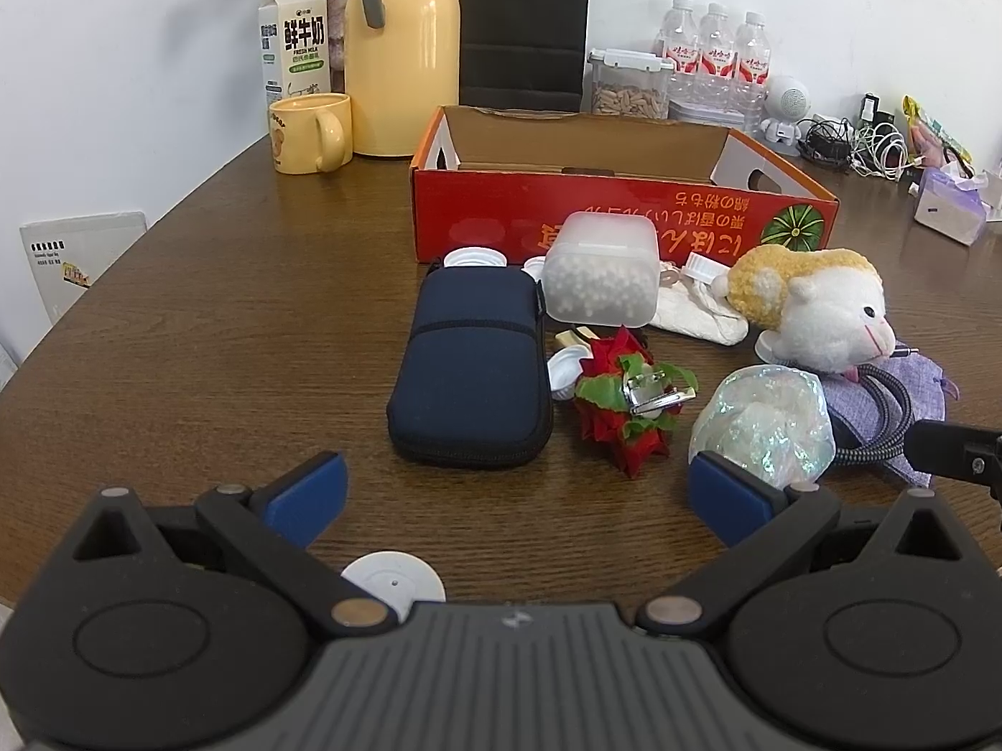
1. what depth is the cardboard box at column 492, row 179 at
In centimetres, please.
~33.9 centimetres
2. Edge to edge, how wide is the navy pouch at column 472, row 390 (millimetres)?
~68 millimetres
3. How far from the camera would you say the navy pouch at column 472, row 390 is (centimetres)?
~23.3 centimetres
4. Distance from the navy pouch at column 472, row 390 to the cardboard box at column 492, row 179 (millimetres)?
~162 millimetres
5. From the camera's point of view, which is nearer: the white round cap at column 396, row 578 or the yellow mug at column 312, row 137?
The white round cap
